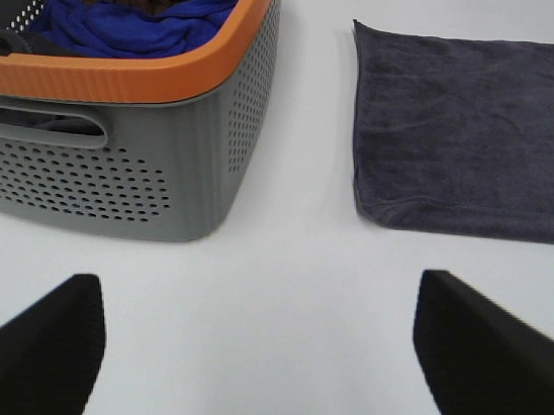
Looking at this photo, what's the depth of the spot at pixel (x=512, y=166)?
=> 48.5 centimeters
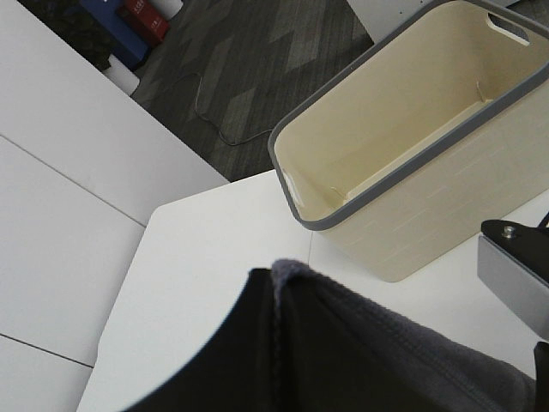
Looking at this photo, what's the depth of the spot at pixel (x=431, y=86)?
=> 68.5 centimeters
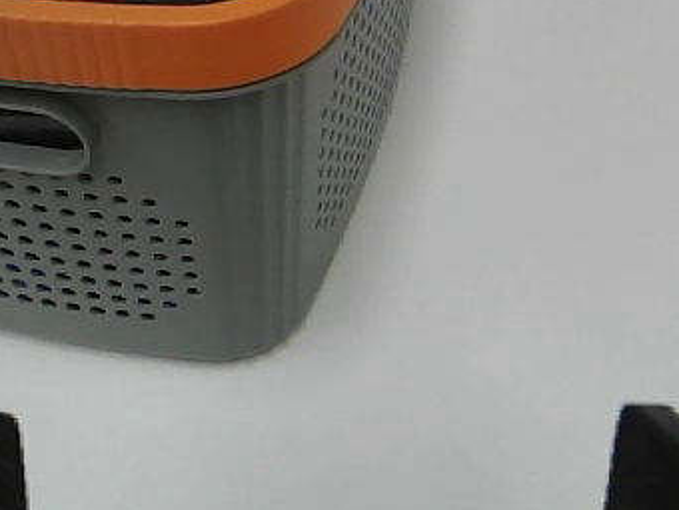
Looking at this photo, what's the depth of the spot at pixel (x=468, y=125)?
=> 52.3 centimeters
